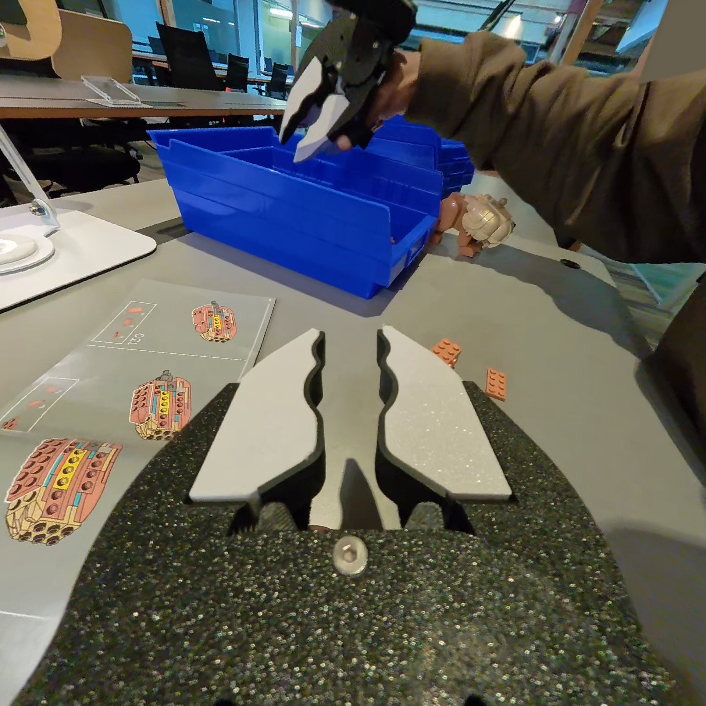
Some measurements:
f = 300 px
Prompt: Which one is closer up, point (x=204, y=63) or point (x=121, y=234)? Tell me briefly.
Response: Point (x=204, y=63) and point (x=121, y=234) differ in depth, and the closer of them is point (x=121, y=234).

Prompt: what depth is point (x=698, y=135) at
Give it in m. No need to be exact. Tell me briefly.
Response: The camera is separated from point (x=698, y=135) by 0.26 metres.

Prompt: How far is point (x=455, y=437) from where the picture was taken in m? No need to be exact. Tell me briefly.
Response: The distance from the camera to point (x=455, y=437) is 0.08 metres.

